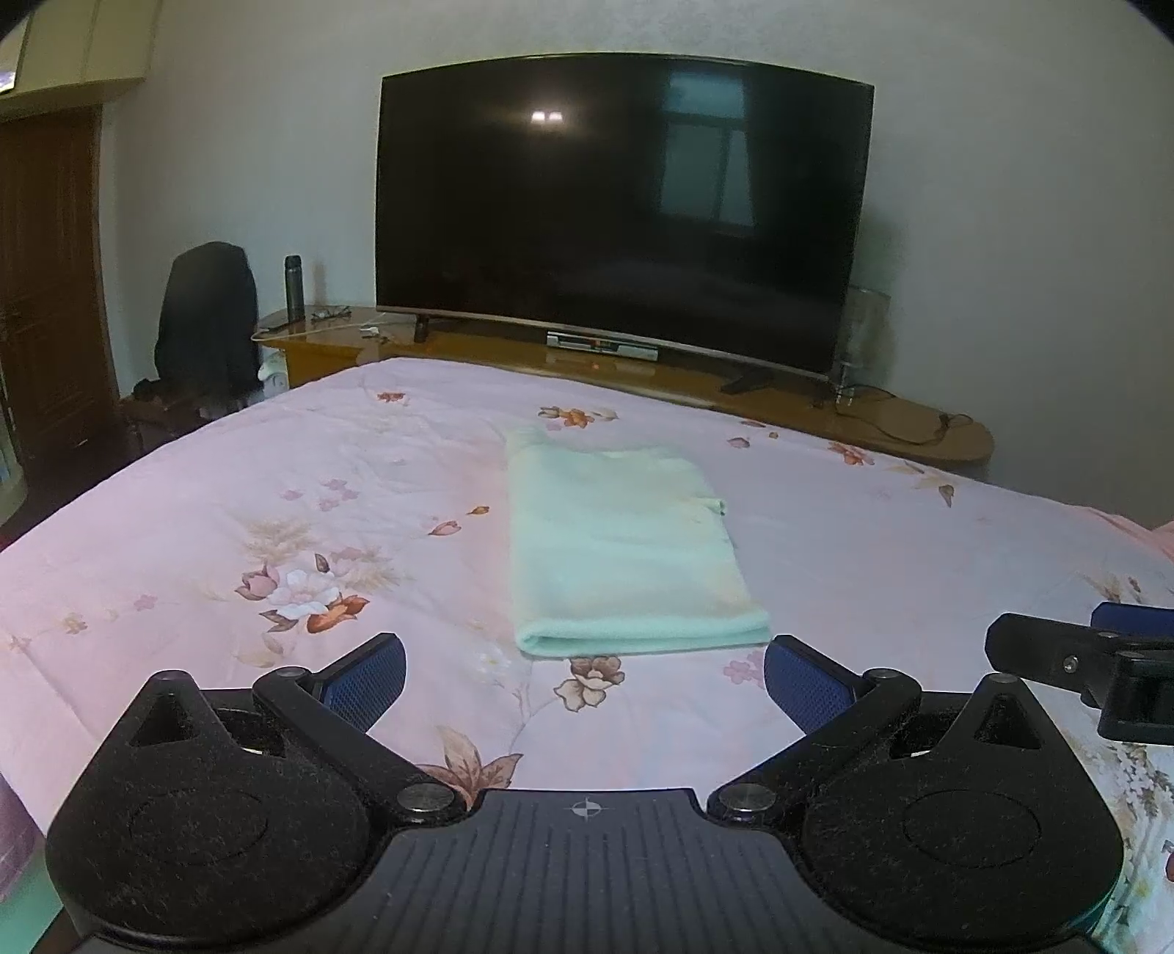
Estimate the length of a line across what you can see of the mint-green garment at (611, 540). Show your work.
Real span ≈ 17.4 cm
Endpoints: (510, 545), (728, 535)
Span in pixels = √((728 − 510)² + (545 − 535)²) = 218 px
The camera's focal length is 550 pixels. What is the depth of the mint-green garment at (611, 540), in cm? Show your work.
Distance from the camera = focal length × real span / span in pixels = 550 × 17.4 / 218 = 43.9 cm
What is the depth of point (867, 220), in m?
1.092
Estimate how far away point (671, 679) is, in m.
0.339
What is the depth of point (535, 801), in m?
0.063
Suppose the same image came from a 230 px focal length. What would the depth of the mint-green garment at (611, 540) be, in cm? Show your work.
Distance from the camera = focal length × real span / span in pixels = 230 × 17.4 / 218 = 18.4 cm
